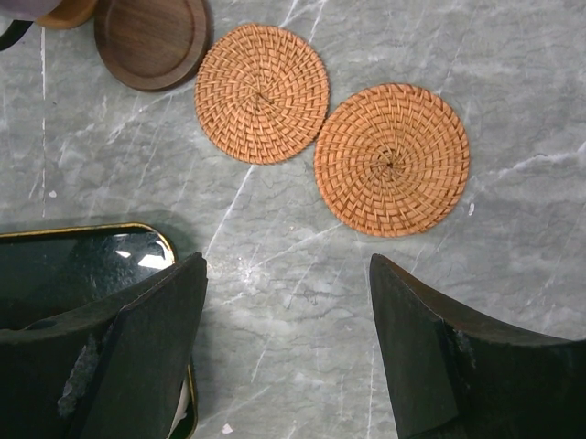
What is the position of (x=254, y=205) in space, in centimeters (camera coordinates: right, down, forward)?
(-3.5, -1.0, 27.3)

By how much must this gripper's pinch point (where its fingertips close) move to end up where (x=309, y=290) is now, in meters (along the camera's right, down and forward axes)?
(0.012, 0.037, 0.127)

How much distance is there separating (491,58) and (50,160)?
34.2cm

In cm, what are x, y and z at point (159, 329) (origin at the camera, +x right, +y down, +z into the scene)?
(-3.9, 3.1, 9.9)

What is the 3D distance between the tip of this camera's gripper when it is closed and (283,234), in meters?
0.124

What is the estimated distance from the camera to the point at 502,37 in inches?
9.35

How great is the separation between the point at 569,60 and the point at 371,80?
0.421 ft

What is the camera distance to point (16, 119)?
0.291 m

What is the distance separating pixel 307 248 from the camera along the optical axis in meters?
0.272

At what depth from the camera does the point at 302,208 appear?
0.882ft

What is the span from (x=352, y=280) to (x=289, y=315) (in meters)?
0.057

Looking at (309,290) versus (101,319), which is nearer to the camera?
(101,319)

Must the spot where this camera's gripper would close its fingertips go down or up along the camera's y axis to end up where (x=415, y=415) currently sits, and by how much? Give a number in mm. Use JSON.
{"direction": "down", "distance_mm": 30}

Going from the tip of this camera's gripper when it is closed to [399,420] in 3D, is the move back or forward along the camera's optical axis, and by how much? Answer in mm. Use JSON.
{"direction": "back", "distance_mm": 47}

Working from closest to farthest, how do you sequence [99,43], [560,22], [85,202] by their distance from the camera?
1. [560,22]
2. [99,43]
3. [85,202]

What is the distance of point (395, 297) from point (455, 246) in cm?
17.3

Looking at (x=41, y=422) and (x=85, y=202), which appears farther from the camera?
(x=85, y=202)

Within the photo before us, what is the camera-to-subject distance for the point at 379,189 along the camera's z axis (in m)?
0.254

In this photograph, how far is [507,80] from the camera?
9.46 inches

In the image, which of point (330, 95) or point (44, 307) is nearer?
point (330, 95)

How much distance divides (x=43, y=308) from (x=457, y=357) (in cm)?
35.0

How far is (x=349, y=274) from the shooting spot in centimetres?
27.0

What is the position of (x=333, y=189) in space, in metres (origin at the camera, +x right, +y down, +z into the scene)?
(0.024, -0.020, 0.258)

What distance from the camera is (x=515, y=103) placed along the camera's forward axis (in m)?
0.241

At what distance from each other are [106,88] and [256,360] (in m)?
0.246

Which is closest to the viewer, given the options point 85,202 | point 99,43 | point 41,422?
point 41,422

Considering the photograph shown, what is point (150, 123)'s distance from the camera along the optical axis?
276 millimetres
